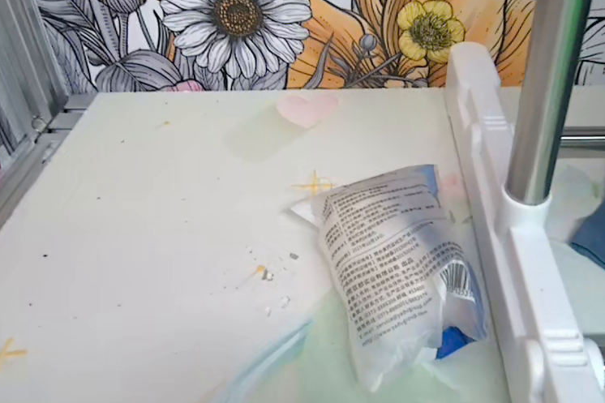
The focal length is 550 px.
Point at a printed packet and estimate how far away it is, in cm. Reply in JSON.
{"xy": [395, 271], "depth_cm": 27.6}
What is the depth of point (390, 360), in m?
0.254
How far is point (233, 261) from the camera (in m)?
0.333
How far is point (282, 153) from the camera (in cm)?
41.2
